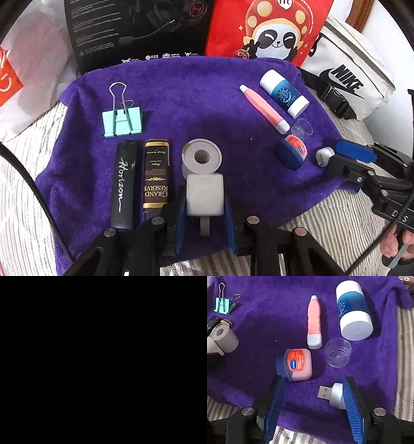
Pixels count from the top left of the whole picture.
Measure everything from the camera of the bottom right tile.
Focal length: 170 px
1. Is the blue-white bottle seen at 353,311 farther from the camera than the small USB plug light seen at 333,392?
Yes
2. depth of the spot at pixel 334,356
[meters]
0.180m or so.
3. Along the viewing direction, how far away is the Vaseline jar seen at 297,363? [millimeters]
It's about 161mm away.
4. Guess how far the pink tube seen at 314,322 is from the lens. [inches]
Around 7.6in.
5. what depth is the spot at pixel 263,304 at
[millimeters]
Approximately 245mm.
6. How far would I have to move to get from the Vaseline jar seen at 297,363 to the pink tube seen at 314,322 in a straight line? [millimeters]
Roughly 62mm.
